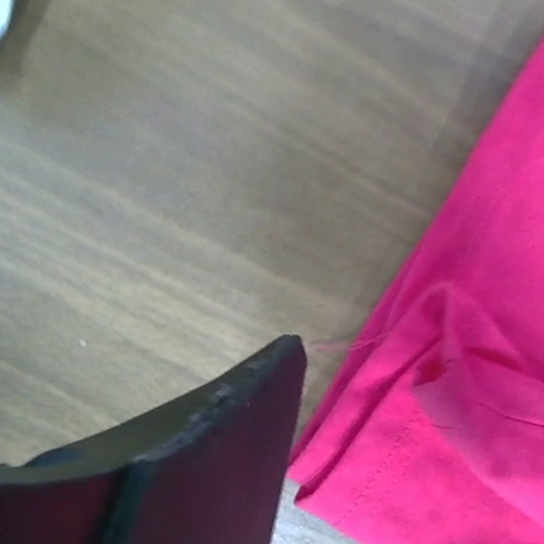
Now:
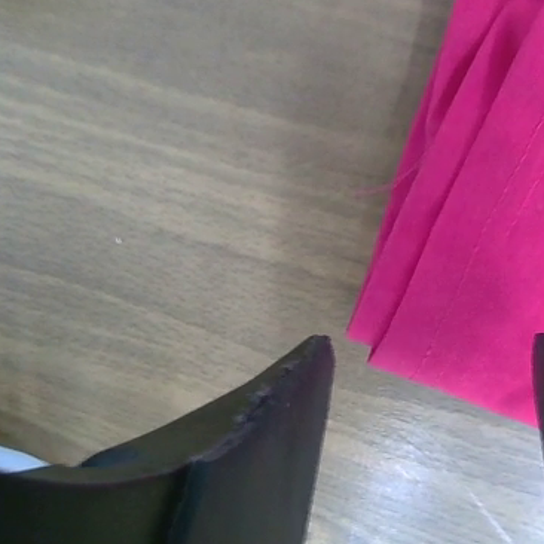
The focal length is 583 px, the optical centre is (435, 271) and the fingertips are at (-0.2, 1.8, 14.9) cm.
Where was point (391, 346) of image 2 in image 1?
[319, 499]
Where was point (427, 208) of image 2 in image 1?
[375, 385]
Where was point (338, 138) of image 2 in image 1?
[312, 297]
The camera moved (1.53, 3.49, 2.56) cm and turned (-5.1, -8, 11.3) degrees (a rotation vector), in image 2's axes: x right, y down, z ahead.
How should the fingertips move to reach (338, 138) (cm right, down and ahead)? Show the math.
In image 1: (312, 297)
Lens distortion: small
With the camera's turn undone = (312, 297) rotated by (5.1, 8, -11.3) degrees = (397, 261)
Shift in y = 261 - 138 = 123 px
Pixels from centre = 261 - 271 = -10 px
Depth = (focal length * move down - pixels from centre * move ahead) / shift = (583 * 3.49 - (-10) * 2.56) / 123 = (2034.67 - (-25.6)) / 123 = 2060.27 / 123 = 16.8 cm
Right of the camera = (x - centre x) * depth / focal length = (338 - 435) * 16.8 / 583 = -2.8 cm
Down from the camera = (y - centre y) * depth / focal length = (138 - 271) * 16.8 / 583 = -3.8 cm
From the fingertips = (right, down, depth) - fingertips = (-2.8, -3.8, 16.8) - (-0.2, 1.8, 14.9) = (-2.6, -5.6, 1.9) cm
If I closed now, would that point be between the fingertips? no
